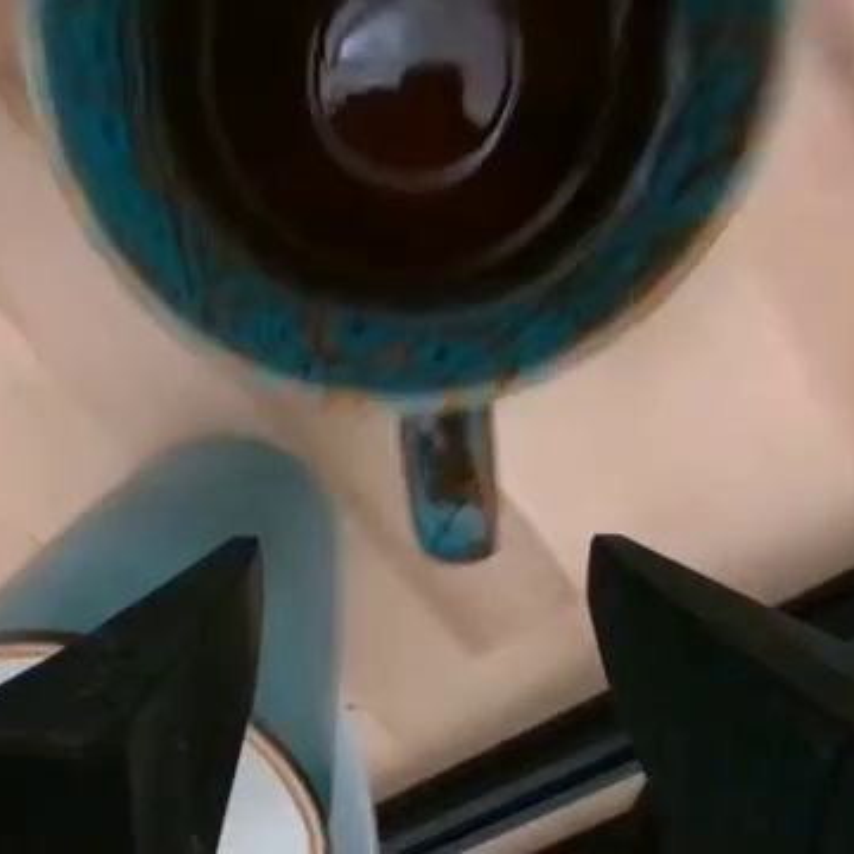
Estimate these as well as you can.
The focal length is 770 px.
- How much up or down, in tool terms, separates the jaws' aim from the dark brown mug @ <404, 176>, in millimeters? Return JSON. Use signs: + is up.
- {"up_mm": 47}
- Along the direction of approach, how far does the dark brown mug @ <404, 176> lie ahead of the tips, in millimeters? Return JSON.
- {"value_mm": 119}
